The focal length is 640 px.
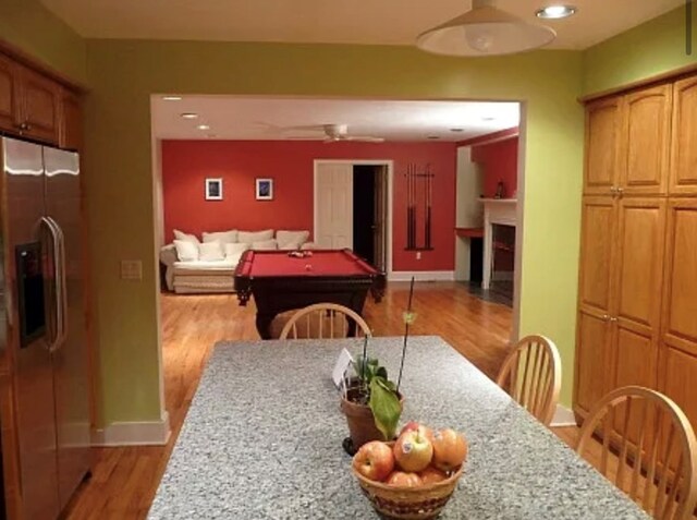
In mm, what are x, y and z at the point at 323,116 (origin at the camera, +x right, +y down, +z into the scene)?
(-280, -1641, 7262)

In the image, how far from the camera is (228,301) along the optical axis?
902 cm

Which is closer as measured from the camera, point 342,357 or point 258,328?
point 342,357

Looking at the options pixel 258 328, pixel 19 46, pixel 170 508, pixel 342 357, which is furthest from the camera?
pixel 258 328

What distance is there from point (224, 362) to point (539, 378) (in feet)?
3.67

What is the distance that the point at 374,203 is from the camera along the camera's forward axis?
12.0 meters

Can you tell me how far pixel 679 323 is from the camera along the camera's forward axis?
3.08m

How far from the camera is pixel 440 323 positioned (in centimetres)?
749

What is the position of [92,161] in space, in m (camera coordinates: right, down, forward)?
(-1.48, -0.57, 3.67)

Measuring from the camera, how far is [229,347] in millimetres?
2564

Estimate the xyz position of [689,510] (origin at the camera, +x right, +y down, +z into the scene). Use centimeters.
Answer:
(70, 51, 131)

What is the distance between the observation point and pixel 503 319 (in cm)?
765

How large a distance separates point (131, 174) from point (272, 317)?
2.05m

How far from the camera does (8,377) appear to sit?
2.30 m

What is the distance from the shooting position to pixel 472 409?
6.07 ft

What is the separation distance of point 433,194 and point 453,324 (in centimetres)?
408

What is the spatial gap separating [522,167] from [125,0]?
2.43 m

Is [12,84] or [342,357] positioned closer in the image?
[342,357]

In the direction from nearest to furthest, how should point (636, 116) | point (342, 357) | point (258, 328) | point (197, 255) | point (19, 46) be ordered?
1. point (342, 357)
2. point (19, 46)
3. point (636, 116)
4. point (258, 328)
5. point (197, 255)

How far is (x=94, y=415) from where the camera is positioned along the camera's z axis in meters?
3.78

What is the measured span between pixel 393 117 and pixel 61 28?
464 centimetres

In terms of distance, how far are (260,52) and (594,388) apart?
2.82 metres

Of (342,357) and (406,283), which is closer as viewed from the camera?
(342,357)
